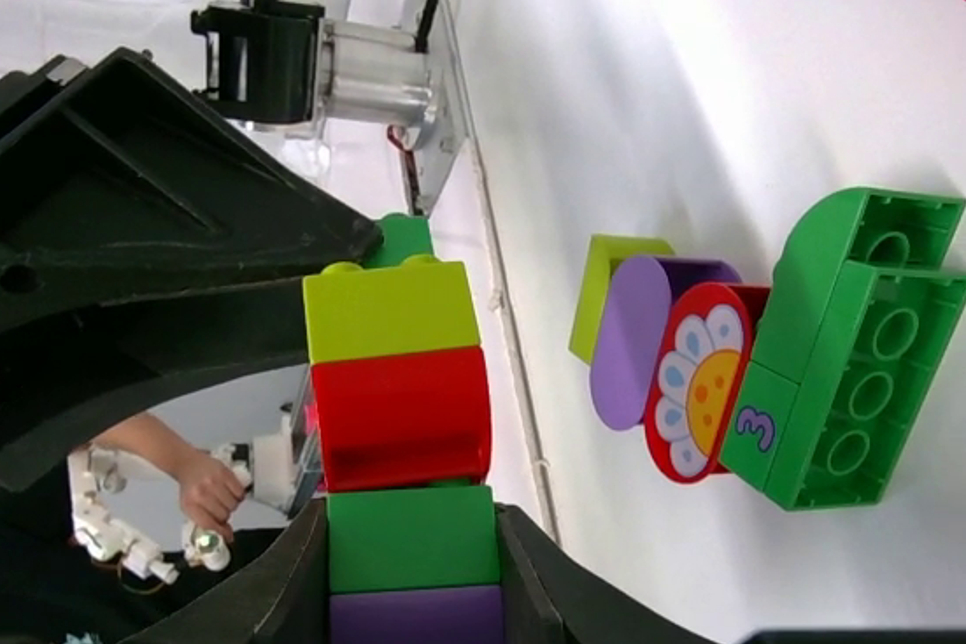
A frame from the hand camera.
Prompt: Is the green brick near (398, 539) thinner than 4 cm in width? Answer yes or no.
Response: yes

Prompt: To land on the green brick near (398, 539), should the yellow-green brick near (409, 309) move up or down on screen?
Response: down

